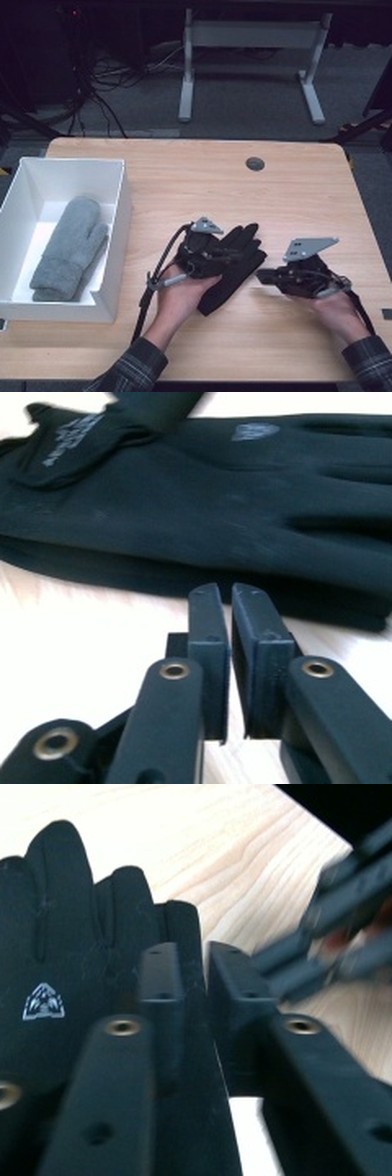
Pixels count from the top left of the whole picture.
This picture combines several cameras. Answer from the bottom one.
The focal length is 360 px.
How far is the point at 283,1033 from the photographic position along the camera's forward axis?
7.6 cm

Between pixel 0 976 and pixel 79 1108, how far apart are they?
101mm

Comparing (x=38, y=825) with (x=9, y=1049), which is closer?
(x=9, y=1049)

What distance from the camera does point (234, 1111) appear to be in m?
0.169

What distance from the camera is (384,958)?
14.0 centimetres

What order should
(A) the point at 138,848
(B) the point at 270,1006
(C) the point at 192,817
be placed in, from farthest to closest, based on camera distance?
(C) the point at 192,817 → (A) the point at 138,848 → (B) the point at 270,1006

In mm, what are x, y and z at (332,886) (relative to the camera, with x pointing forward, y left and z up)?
(159, -59, 41)

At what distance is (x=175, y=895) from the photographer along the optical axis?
0.228 meters

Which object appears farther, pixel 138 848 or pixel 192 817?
pixel 192 817

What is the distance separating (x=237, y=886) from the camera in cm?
26.0

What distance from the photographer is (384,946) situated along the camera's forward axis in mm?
141

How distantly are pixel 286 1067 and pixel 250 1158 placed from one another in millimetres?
112

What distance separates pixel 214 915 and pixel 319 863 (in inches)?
5.72

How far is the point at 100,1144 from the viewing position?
0.051 meters

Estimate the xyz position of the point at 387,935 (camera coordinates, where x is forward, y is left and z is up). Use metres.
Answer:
(0.142, -0.073, 0.017)

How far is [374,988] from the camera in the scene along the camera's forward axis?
0.863ft

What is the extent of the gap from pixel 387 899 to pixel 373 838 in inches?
1.05

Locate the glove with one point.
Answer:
[41,956]
